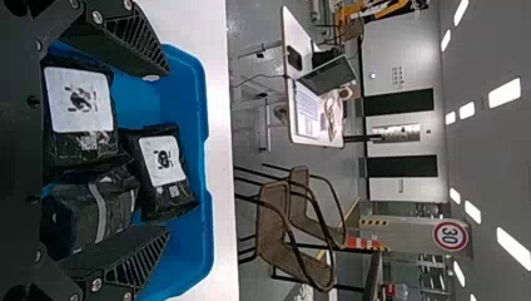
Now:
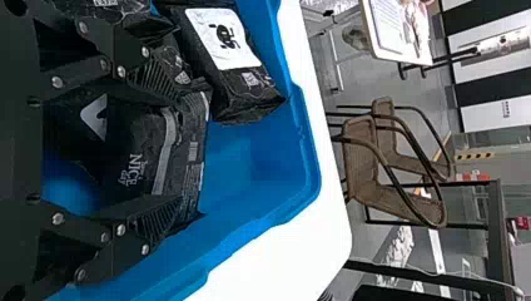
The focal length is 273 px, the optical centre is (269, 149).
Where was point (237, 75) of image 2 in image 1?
[165, 190]
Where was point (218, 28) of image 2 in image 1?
[159, 153]
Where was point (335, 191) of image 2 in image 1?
[231, 260]
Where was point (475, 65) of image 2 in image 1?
[382, 145]
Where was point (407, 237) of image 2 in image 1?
[308, 294]
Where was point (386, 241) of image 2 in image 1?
[288, 296]
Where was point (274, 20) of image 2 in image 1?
[201, 146]
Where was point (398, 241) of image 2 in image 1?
[299, 297]
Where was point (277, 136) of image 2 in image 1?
[188, 224]
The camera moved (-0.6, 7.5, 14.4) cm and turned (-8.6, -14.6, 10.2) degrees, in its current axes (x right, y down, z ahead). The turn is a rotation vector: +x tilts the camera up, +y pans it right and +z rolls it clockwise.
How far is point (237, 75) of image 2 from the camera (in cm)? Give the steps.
Same point in image 1: (165, 190)
Lens distortion: small
With the camera's turn undone = (165, 190) rotated by (8.6, 14.6, -10.2) degrees = (244, 158)
Disparity in y = 158 - 75 = 83 px
Pixels from centre = 158 - 149 = 9 px
Depth = (focal length * move down - pixels from centre * move ahead) / disparity = (273 * 7.5 - 9 * 14.4) / 83 = (2047.5 - 129.6) / 83 = 1917.9 / 83 = 23.1 cm
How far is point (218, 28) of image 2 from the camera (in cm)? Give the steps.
Same point in image 1: (159, 153)
Lens distortion: small
With the camera's turn undone = (159, 153) rotated by (8.6, 14.6, -10.2) degrees = (232, 125)
Disparity in y = 125 - 28 = 97 px
Pixels from centre = 125 - 149 = -24 px
Depth = (focal length * move down - pixels from centre * move ahead) / disparity = (273 * 7.5 - (-24) * 14.4) / 97 = (2047.5 - (-345.6)) / 97 = 2393.1 / 97 = 24.7 cm
